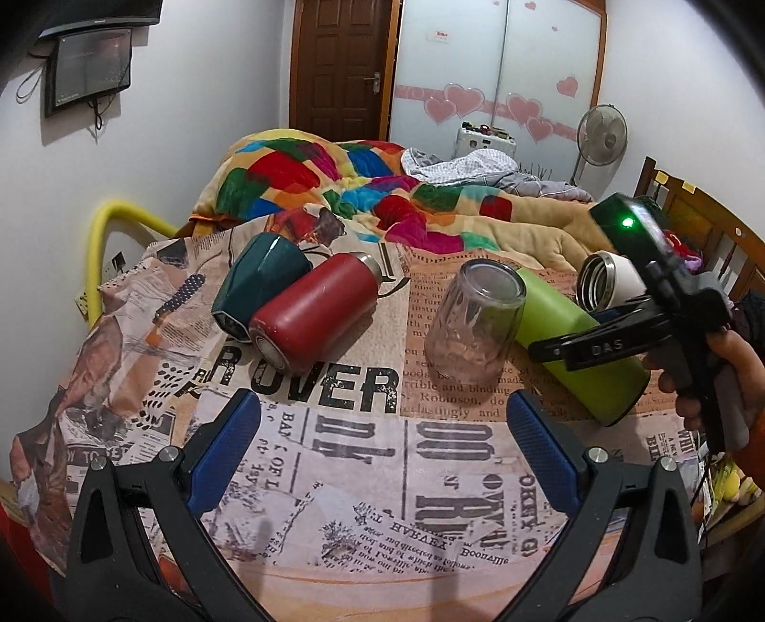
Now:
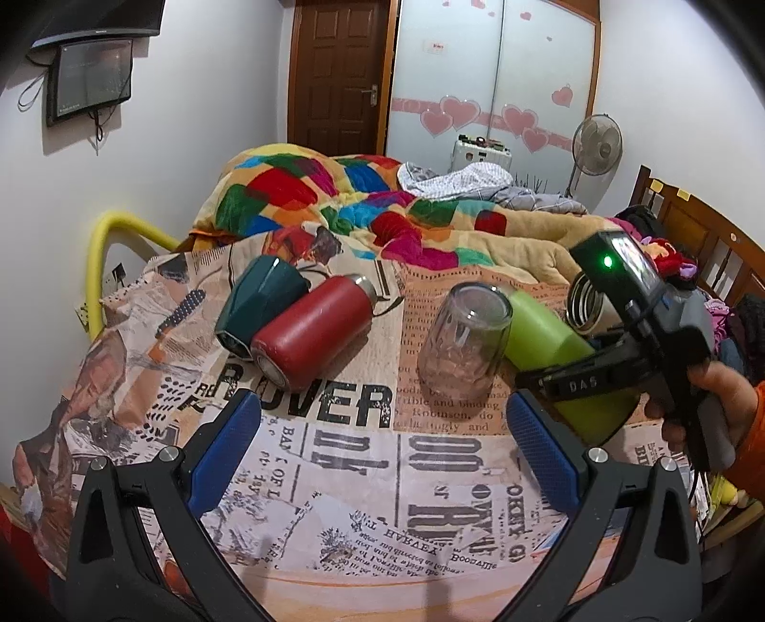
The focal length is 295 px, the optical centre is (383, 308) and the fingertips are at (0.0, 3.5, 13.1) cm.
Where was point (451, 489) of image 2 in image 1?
[461, 479]
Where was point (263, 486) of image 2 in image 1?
[261, 476]
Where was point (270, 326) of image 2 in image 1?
[270, 305]
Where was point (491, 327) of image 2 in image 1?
[505, 306]
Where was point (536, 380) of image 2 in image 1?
[552, 349]
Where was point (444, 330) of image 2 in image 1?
[454, 311]
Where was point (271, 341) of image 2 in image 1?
[271, 321]
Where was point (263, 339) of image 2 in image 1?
[263, 318]
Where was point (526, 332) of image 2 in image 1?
[538, 314]
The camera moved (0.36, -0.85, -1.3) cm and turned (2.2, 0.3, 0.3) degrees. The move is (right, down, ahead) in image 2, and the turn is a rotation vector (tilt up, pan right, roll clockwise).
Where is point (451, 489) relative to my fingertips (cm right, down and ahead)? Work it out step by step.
Same point in image 1: (461, 479)
Lens distortion: significant, but it mostly cancels in the depth
With the camera's turn undone = (461, 479) rotated by (-2.2, -0.3, -0.3) degrees = (462, 494)
Shift in x = 462 − 451 = 11 px
Pixels from centre = 462 − 383 = 79 px
Depth = (focal length × move right − pixels from centre × move ahead) ÷ shift = (295 × 0.36 − 79 × (-1.3)) ÷ 11 = (106.2 − (-102.7)) ÷ 11 = 208.9 ÷ 11 = 19.0 cm
Right of the camera ≈ 5.2 cm
Down from the camera ≈ 13.8 cm
Offset = (right, down, depth) − fingertips = (5.2, 13.8, 19.0) − (0.0, 3.5, 13.1) = (5.2, 10.3, 5.9) cm
Between the fingers? no
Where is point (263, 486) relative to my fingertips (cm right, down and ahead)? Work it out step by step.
Same point in image 1: (261, 476)
Lens distortion: too large to triangulate
Depth by eye ≈ 17.4 cm
Right of the camera ≈ -8.8 cm
Down from the camera ≈ 13.0 cm
Offset = (right, down, depth) − fingertips = (-8.8, 13.0, 17.4) − (0.0, 3.5, 13.1) = (-8.8, 9.5, 4.3) cm
Between the fingers? no
